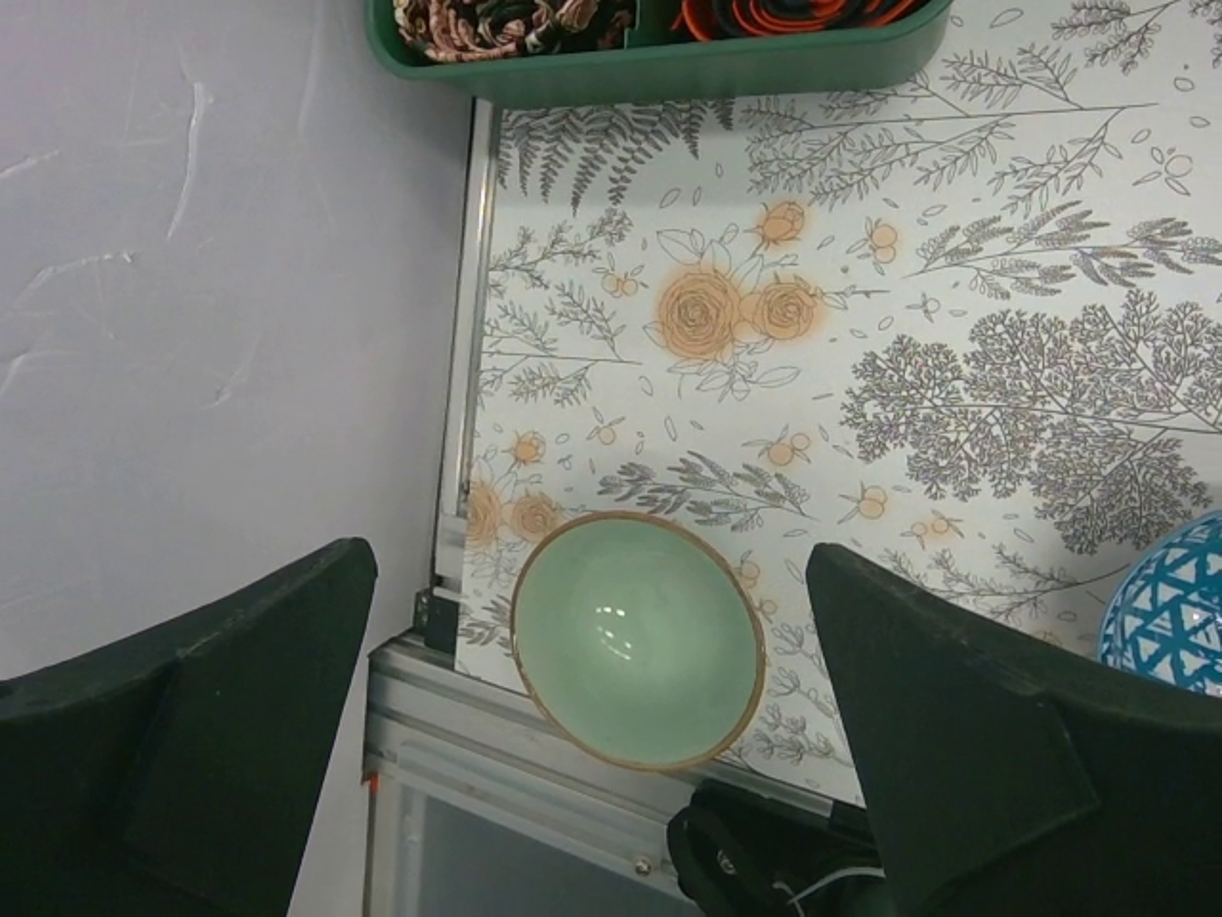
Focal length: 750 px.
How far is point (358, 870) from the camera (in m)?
0.504
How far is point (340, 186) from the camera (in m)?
0.359
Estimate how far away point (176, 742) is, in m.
0.082
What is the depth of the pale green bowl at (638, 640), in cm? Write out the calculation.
Physical span ≈ 11.8 cm
Opposite edges: (637, 514), (637, 768)
Apparent span = 768 − 514 = 254 px
Depth = focal length × physical span ÷ apparent span = 750 × 11.8 ÷ 254 = 34.8 cm
